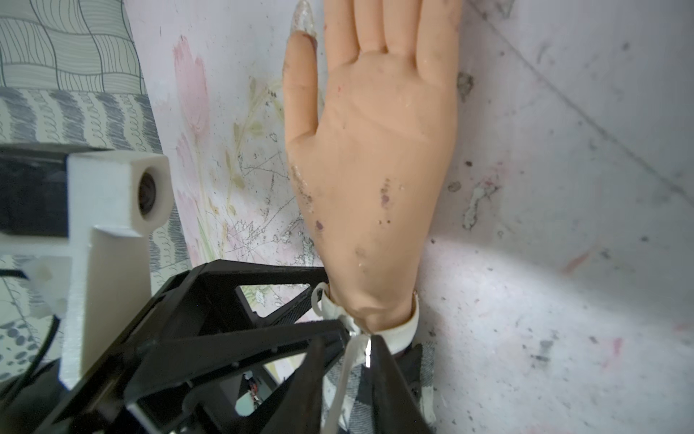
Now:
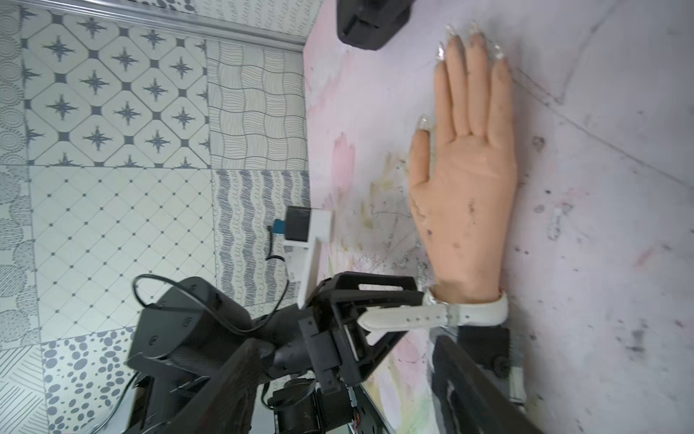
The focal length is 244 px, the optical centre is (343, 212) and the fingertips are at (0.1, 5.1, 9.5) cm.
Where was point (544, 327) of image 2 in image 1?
[445, 326]
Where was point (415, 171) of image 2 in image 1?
[293, 112]
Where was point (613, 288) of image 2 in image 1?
[530, 293]
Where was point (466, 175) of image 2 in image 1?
[376, 133]
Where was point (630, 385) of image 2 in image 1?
[527, 389]
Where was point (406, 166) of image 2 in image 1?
[279, 102]
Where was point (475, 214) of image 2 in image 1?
[390, 206]
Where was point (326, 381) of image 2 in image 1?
out of view
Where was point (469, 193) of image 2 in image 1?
[381, 167]
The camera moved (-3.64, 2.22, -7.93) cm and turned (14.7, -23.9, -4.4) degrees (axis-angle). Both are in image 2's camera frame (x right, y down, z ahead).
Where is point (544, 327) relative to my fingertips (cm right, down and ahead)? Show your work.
In image 1: (445, 326)
Lens distortion: small
With the camera's turn undone = (445, 326) rotated by (-14.7, 23.9, 4.4) degrees = (631, 504)
Parallax in y = 504 - 327 = 177 px
Pixels from centre = 504 - 212 = 292 px
Depth = (focal length * move down - pixels from centre * move ahead) / parallax = (244 * 2.22 - 292 * (-7.93)) / 177 = (541.68 - (-2315.56)) / 177 = 2857.24 / 177 = 16.1 cm
Right of the camera: about 13.3 cm
Down from the camera: about 7.2 cm
From the fingertips = (right, down, depth) - fingertips = (13.3, 7.2, 16.1) - (0.1, 5.1, 9.5) = (13.2, 2.1, 6.6) cm
Between the fingers? no
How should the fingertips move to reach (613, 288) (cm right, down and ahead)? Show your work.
In image 1: (530, 293)
Lens distortion: small
With the camera's turn undone = (530, 293) rotated by (-14.7, 23.9, 4.4) degrees = (863, 509)
Parallax in x = 863 - 613 = 250 px
Pixels from centre = 863 - 343 = 520 px
Depth = (focal length * move right - pixels from centre * move ahead) / parallax = (244 * (-3.64) - 520 * (-7.93)) / 250 = (-888.16 - (-4123.6)) / 250 = 3235.44 / 250 = 12.9 cm
Right of the camera: about 14.4 cm
Down from the camera: about 3.8 cm
From the fingertips = (right, down, depth) - fingertips = (14.4, 3.8, 12.9) - (0.1, 5.1, 9.5) = (14.3, -1.3, 3.4) cm
Between the fingers? no
